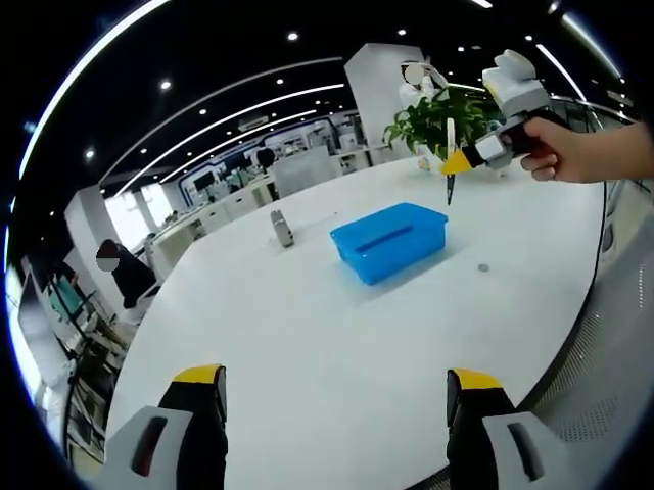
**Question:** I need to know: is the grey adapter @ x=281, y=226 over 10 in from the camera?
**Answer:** Yes

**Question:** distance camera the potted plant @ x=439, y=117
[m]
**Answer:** 0.50 m

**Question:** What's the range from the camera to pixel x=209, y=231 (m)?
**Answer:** 2.31 m

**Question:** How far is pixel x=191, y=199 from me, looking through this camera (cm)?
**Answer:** 457 cm

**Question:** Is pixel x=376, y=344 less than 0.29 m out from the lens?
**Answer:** Yes

